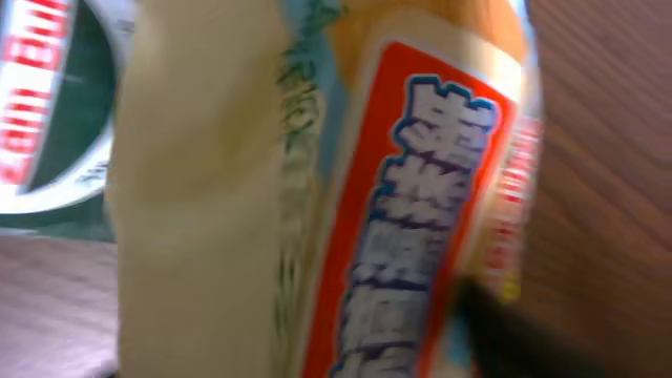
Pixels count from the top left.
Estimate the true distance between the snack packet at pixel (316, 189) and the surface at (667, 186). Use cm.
20.0 cm
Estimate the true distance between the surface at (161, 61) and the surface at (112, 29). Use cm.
1.2 cm
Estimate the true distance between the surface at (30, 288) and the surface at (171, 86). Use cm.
6.5 cm
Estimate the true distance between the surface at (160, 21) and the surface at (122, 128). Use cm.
2.6 cm
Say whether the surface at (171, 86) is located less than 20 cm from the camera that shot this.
Yes
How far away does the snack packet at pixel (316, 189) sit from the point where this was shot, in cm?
7.0 cm
